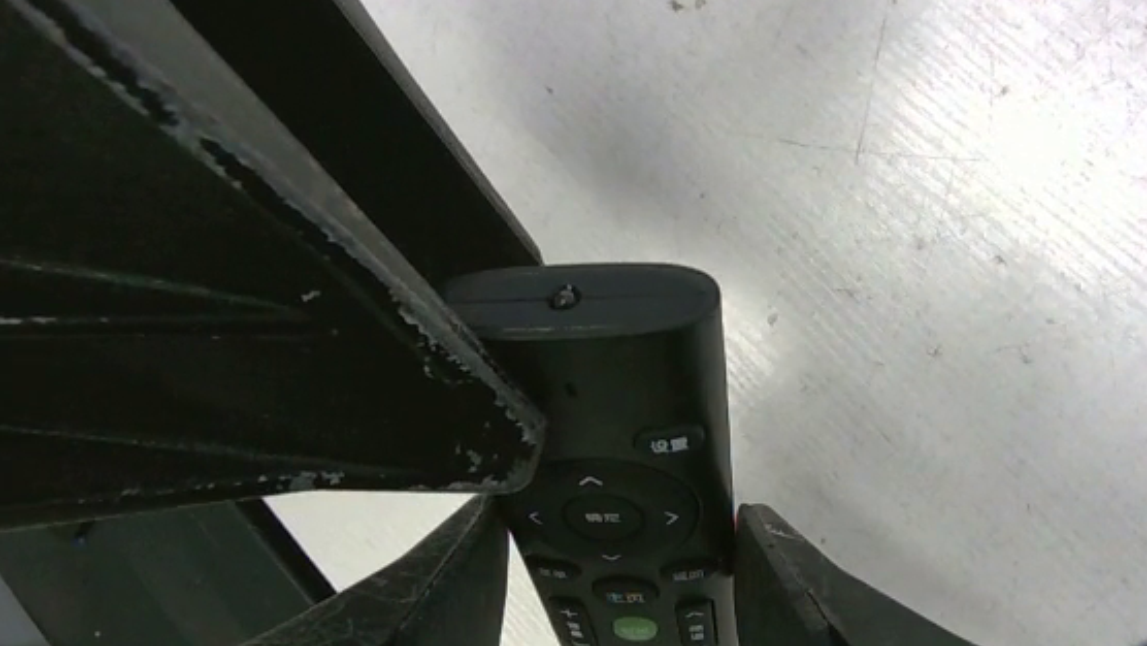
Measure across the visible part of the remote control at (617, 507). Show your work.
Real size: about 3.6 cm
Opposite edges: (504, 515), (731, 500)
Size in the image = sqrt((731 - 504)^2 + (515 - 500)^2) = 227 px
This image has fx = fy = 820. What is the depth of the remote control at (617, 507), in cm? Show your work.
Depth = focal length * real size / size in the image = 820 * 3.6 / 227 = 13.0 cm
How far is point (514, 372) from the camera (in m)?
0.104
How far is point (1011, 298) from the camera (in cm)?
18.3
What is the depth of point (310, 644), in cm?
8.1
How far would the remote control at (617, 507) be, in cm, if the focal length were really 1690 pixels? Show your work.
Depth = focal length * real size / size in the image = 1690 * 3.6 / 227 = 26.8 cm
